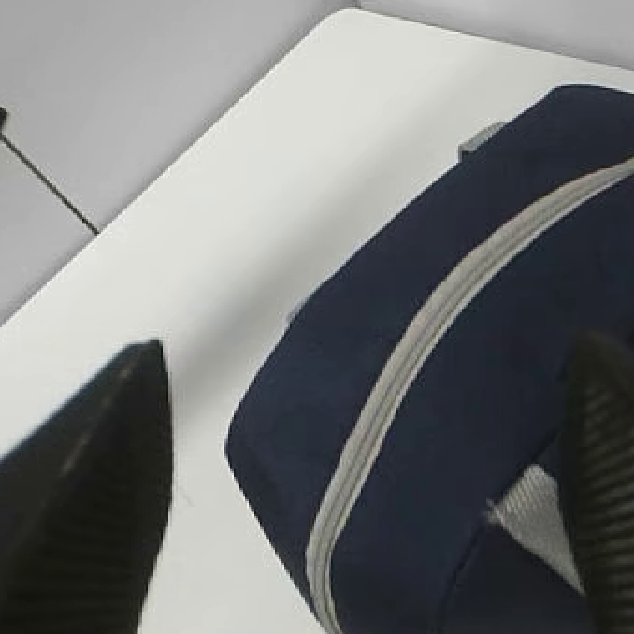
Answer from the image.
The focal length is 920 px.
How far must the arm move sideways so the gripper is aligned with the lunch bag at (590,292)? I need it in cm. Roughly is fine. Estimate: 7 centimetres right.
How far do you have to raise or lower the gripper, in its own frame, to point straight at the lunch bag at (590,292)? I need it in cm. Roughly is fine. Move 7 centimetres down.
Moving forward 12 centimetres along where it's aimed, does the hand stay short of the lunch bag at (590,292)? Yes
